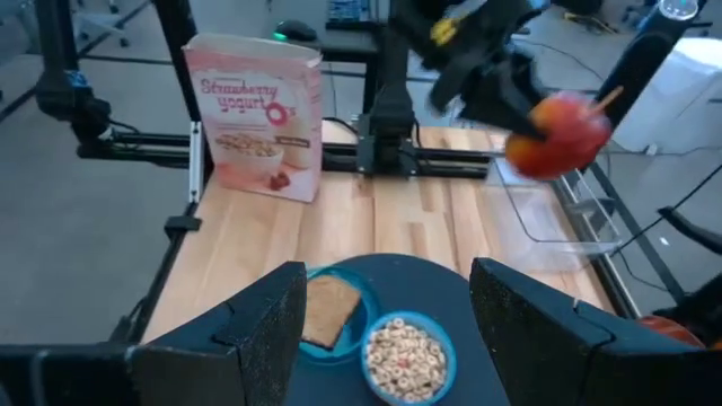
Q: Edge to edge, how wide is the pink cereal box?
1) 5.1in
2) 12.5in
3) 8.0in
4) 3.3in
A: 3
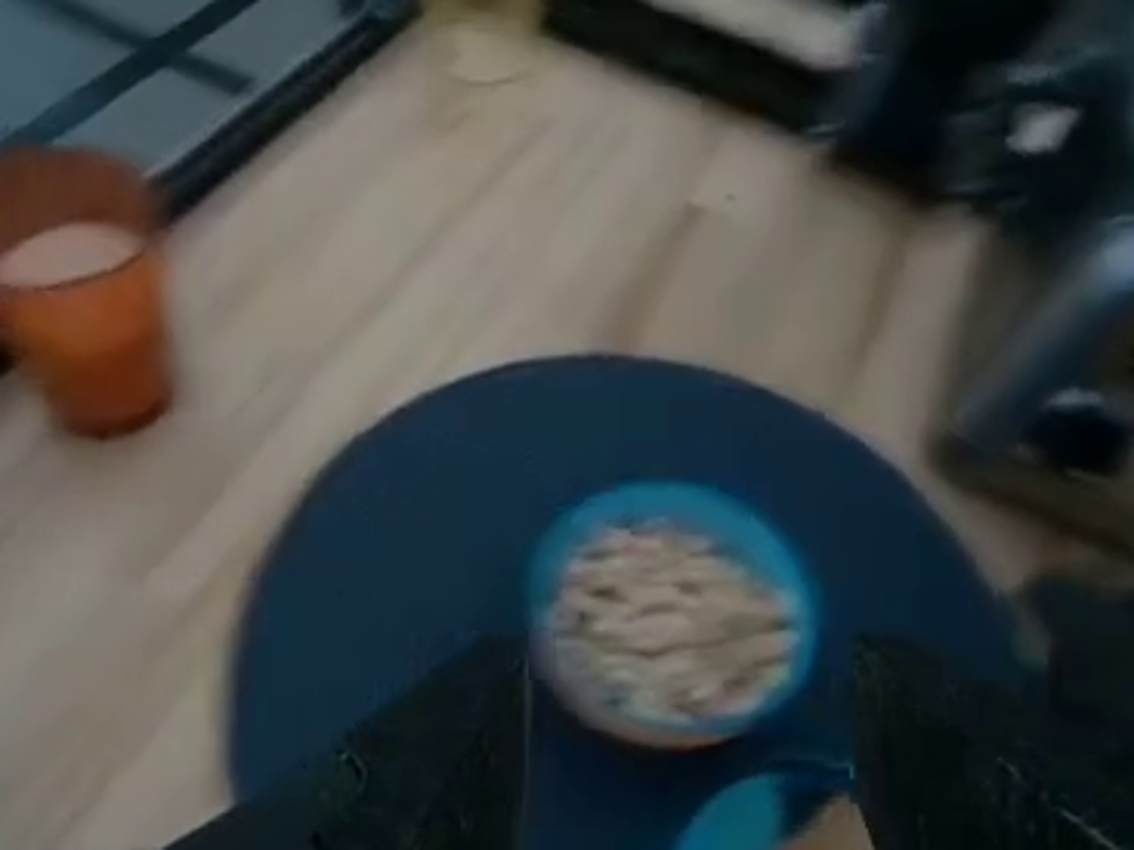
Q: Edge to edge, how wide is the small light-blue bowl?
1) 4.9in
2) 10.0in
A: 1
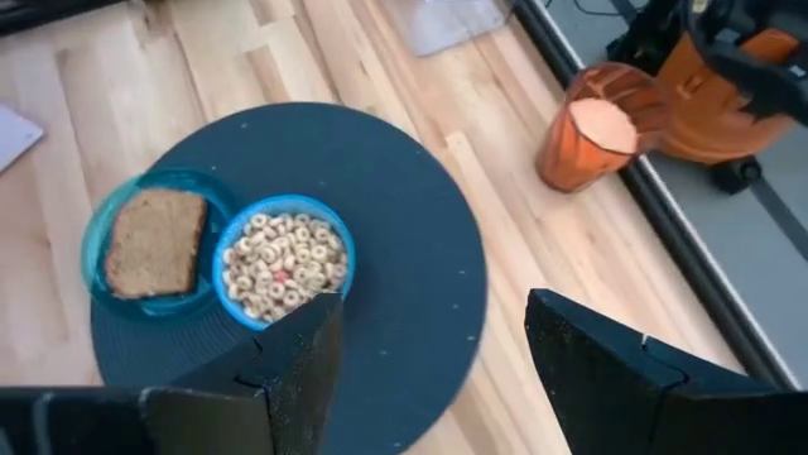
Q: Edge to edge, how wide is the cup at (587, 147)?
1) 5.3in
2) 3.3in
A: 2
